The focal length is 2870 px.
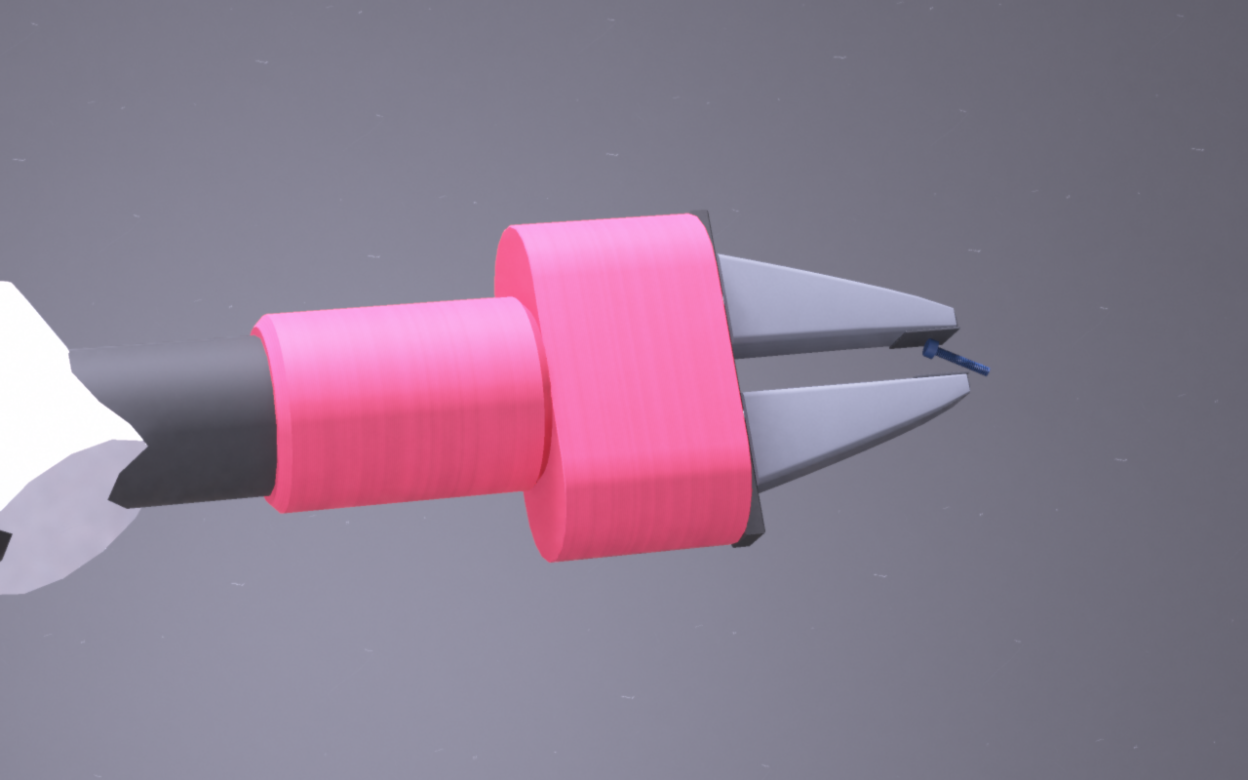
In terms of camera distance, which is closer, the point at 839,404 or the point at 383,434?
the point at 383,434

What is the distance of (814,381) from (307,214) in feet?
1.15

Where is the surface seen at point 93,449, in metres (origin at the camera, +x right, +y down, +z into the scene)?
(-0.136, 0.015, 0.736)

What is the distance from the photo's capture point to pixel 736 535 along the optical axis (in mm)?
802

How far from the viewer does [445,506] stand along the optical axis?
177.8 centimetres

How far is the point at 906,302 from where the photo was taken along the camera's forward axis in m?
0.83

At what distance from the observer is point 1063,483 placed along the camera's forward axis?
179.6cm

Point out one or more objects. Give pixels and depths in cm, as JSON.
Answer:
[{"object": "bolt", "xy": [934, 350], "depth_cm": 83.7}]

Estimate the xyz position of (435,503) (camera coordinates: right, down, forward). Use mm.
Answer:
(-117, 70, 1779)

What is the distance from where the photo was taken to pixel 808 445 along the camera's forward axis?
81.1 centimetres

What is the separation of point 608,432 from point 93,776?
97.7 cm

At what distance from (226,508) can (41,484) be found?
1.05 m

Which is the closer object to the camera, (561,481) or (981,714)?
(561,481)

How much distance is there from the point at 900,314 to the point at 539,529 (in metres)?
0.12

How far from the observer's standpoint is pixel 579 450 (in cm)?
77.8

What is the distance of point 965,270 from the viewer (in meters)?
1.87

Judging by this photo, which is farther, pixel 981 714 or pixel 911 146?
pixel 911 146

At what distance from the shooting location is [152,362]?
76.1 centimetres
